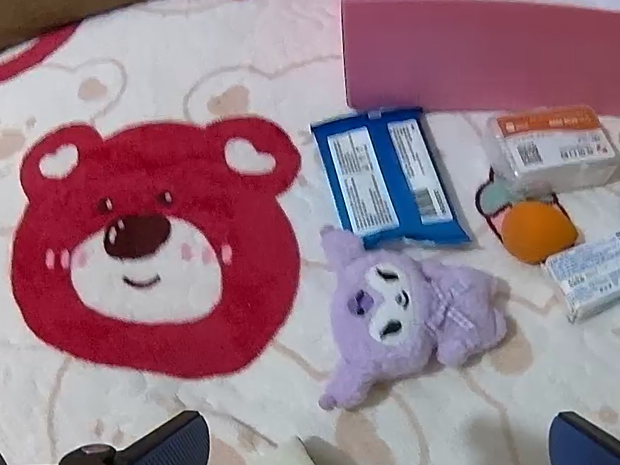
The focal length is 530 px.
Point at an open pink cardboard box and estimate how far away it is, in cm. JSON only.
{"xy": [519, 45], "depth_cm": 32.5}
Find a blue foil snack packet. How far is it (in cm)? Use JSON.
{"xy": [391, 176], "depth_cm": 35.5}
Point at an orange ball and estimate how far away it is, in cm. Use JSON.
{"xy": [536, 227], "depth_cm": 32.5}
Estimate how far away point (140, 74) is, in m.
0.409
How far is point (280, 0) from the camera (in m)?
0.442
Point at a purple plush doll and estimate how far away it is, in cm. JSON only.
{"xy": [405, 302], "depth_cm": 29.4}
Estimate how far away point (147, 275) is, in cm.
33.6
